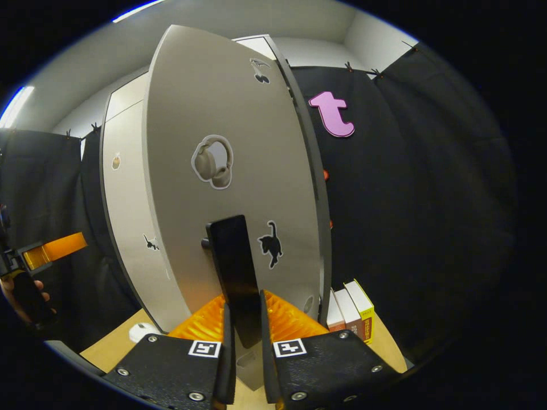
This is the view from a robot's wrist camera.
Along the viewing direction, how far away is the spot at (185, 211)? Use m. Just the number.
0.108

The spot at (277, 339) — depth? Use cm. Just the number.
7.6

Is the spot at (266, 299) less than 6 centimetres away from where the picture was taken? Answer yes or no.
No.

